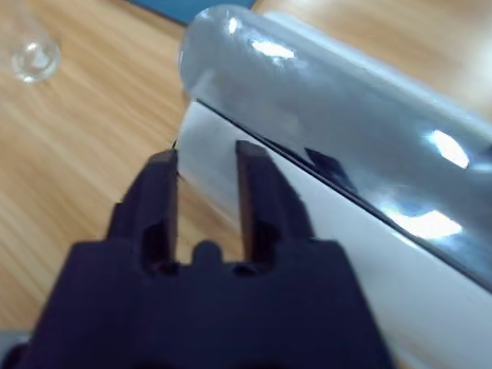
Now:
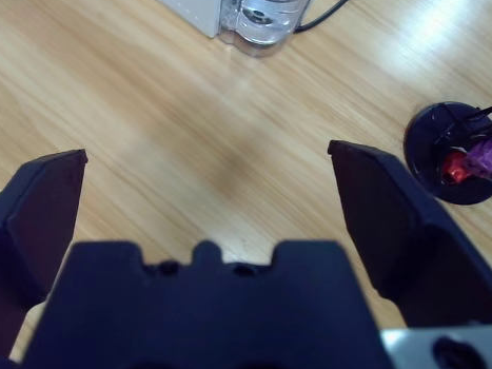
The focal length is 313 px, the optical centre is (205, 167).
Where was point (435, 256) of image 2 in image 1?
on the gripper
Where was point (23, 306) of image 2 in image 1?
on the gripper
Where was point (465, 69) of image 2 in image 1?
out of view
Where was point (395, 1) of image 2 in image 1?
out of view
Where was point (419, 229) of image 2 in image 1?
on the gripper
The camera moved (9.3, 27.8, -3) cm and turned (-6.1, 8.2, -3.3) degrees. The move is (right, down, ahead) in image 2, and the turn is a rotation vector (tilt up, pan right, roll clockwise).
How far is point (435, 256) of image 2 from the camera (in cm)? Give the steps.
Same point in image 1: it moves with the camera, so can't triangulate
Depth by eye ≈ 7.1 cm
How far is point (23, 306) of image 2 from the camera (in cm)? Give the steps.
Same point in image 1: it moves with the camera, so can't triangulate
Depth by eye ≈ 8.3 cm
